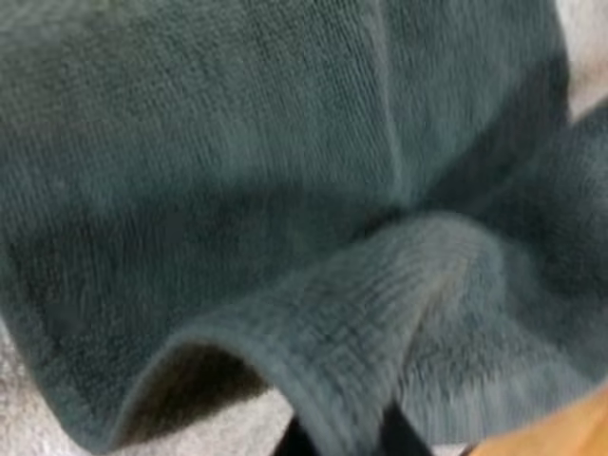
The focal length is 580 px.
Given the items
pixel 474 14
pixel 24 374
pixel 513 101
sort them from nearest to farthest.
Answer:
1. pixel 24 374
2. pixel 474 14
3. pixel 513 101

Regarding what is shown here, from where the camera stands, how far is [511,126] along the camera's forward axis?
18.8 cm

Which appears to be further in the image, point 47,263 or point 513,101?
point 513,101

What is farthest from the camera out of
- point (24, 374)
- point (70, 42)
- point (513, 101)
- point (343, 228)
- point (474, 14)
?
point (513, 101)

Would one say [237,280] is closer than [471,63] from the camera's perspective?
Yes

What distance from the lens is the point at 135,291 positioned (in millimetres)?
106

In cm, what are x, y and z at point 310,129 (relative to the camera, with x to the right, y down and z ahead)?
(-0.1, -2.4, 13.0)

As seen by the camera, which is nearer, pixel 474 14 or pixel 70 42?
pixel 70 42

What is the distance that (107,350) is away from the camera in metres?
0.104

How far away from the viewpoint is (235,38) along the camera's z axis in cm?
11.4

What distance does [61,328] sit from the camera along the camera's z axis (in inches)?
3.86

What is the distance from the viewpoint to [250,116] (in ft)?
0.386

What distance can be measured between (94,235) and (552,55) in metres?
0.164

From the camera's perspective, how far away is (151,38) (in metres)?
0.102

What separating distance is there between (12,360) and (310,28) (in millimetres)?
92

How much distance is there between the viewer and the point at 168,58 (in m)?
0.104

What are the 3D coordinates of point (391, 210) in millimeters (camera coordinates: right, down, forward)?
(20, -7, 154)

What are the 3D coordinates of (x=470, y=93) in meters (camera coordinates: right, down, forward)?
(0.046, -0.043, 0.172)

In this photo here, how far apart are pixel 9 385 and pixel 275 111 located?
0.087 metres

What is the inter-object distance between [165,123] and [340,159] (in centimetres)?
4.7

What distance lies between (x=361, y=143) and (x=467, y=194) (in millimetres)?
53

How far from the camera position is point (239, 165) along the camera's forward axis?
11.7 cm
